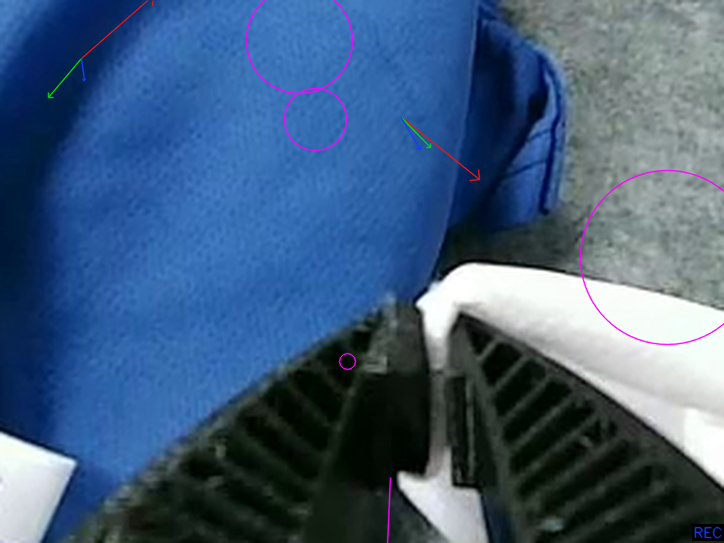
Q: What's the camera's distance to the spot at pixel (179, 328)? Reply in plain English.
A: From where the picture was taken, the spot at pixel (179, 328) is about 7.2 inches away.
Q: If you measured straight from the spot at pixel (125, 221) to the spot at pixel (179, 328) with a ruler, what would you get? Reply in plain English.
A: As the crow flies, the spot at pixel (125, 221) to the spot at pixel (179, 328) is 0.8 inches.
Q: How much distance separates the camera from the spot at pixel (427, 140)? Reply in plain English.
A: The z-distance from the camera to the spot at pixel (427, 140) is 7.2 inches.
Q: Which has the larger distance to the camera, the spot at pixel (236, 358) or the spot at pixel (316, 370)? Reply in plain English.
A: Of the spot at pixel (236, 358) and the spot at pixel (316, 370), the one sitting further away is the spot at pixel (236, 358).
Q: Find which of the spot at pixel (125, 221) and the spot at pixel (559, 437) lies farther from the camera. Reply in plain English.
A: Of the spot at pixel (125, 221) and the spot at pixel (559, 437), the one farther from the camera is the spot at pixel (125, 221).
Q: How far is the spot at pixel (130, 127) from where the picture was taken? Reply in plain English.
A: The distance between the lens and the spot at pixel (130, 127) is 7.6 inches.
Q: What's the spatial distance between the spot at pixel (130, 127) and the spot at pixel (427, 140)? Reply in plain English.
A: The distance from the spot at pixel (130, 127) to the spot at pixel (427, 140) is 2.0 inches.
